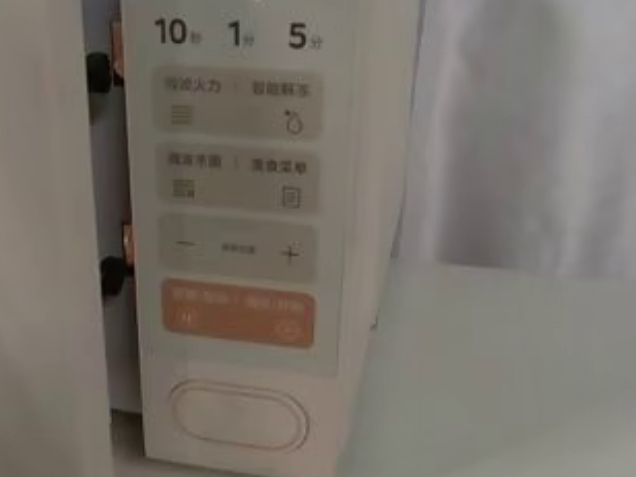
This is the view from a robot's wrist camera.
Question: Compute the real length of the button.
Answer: approximately 2.2 inches

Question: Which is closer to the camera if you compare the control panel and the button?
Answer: the control panel

